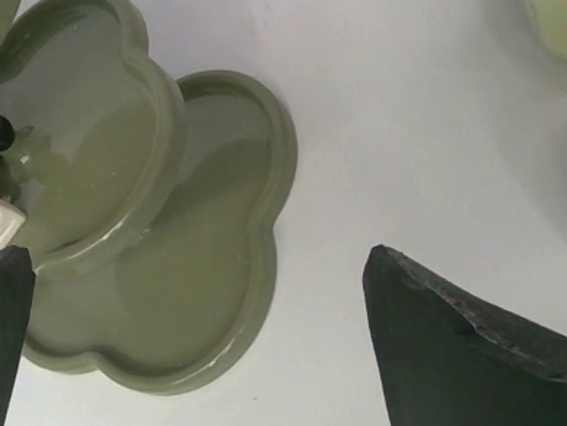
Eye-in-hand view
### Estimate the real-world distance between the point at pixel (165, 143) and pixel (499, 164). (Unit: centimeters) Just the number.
20.3

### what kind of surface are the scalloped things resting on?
a plain white surface

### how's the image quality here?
it's a bit soft and grainy, but the main shapes are easy to make out.

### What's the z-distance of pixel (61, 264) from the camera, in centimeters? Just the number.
31.9

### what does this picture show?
a top-down view of green scalloped trays, one above another, on a white surface, with dark gripper fingers at the bottom edges.

